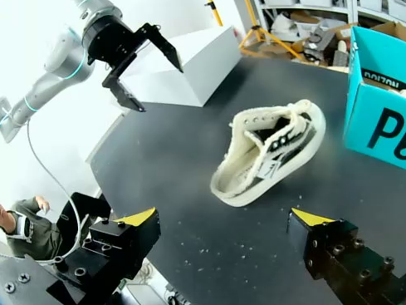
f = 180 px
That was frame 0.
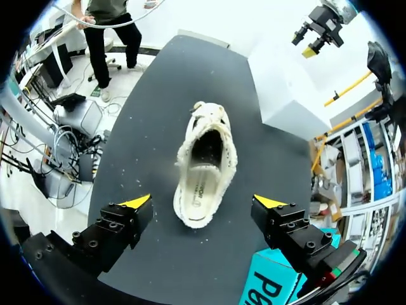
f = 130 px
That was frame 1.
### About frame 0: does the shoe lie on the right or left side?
right

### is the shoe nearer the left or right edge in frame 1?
left

